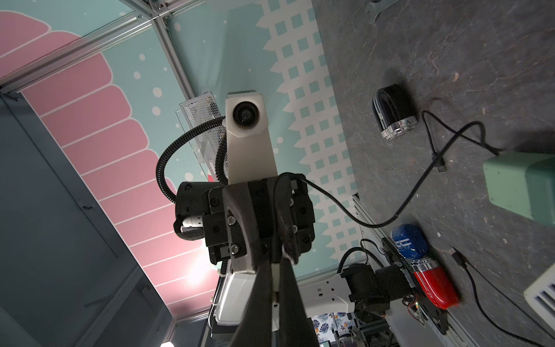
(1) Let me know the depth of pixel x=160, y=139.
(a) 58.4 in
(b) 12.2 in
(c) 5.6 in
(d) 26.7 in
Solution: d
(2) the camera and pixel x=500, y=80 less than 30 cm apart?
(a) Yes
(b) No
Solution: a
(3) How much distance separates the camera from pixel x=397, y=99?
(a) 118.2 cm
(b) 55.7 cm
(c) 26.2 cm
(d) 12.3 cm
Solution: c
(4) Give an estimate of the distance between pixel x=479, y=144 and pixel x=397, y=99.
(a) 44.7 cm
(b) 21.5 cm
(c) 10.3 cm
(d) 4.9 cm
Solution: c
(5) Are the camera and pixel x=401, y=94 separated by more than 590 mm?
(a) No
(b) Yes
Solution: a
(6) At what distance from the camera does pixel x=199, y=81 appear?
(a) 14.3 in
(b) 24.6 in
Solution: b
